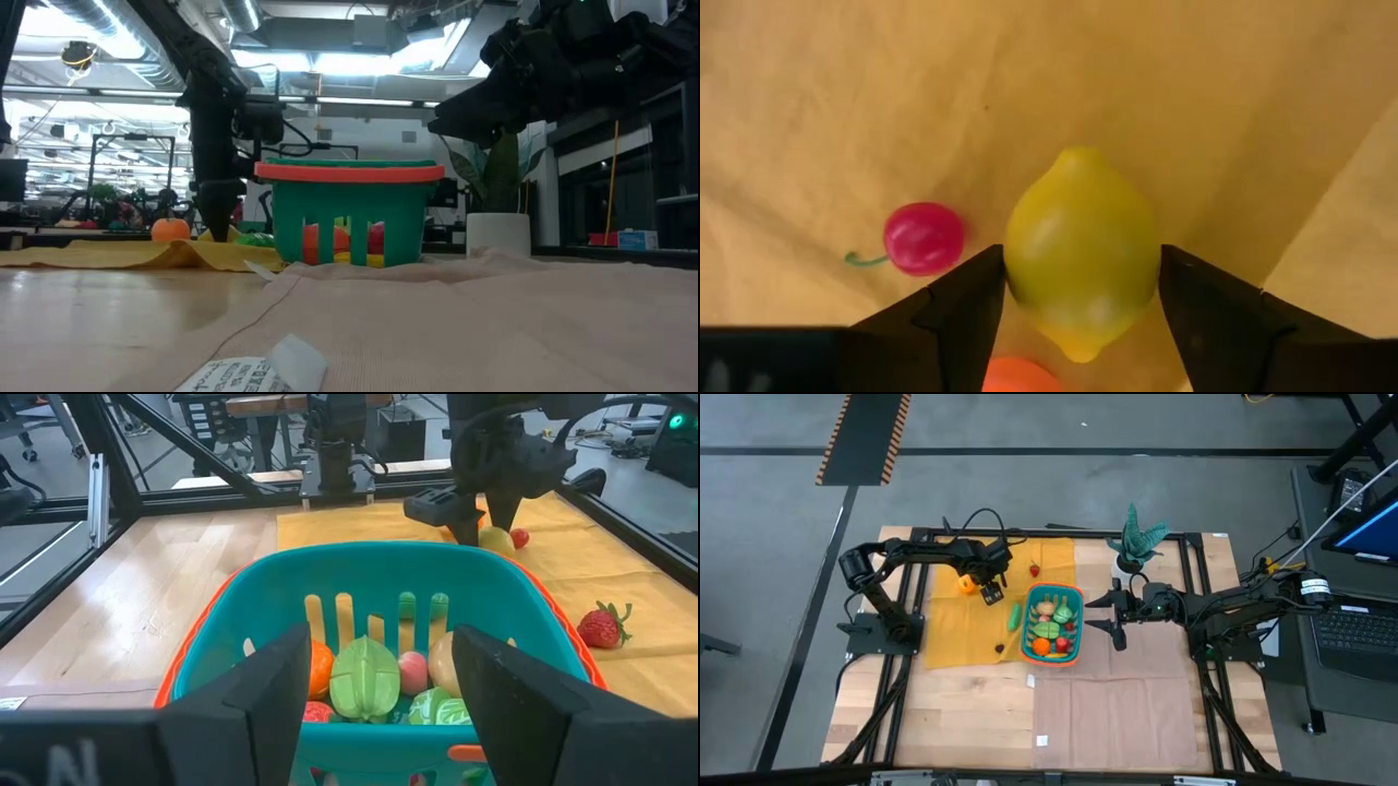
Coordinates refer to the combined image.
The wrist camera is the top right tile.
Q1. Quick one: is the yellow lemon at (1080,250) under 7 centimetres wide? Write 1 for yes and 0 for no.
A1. 1

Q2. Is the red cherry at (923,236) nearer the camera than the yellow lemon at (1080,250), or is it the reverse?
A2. yellow lemon

